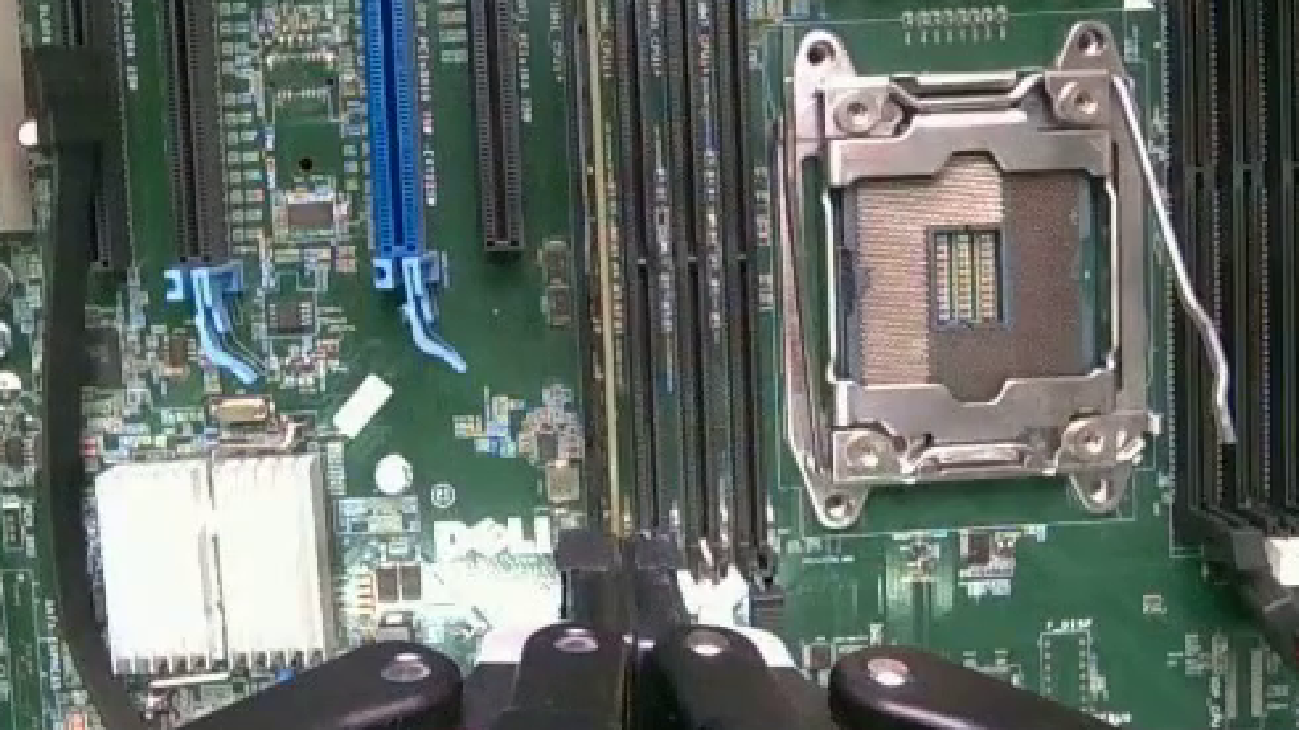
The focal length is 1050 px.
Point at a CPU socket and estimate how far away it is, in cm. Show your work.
Position in the image: (964, 324)
Opposite edges: (956, 75), (972, 479)
Size in pixels = √((972 - 956)² + (479 - 75)²) = 404 px
True size ≈ 8.3 cm
Depth = focal length · true size / size in pixels = 1050 · 8.3 / 404 = 21.6 cm
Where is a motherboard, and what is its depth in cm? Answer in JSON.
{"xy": [752, 88], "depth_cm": 21.4}
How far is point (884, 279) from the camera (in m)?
0.215
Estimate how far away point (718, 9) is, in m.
0.212
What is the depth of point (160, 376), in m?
0.217
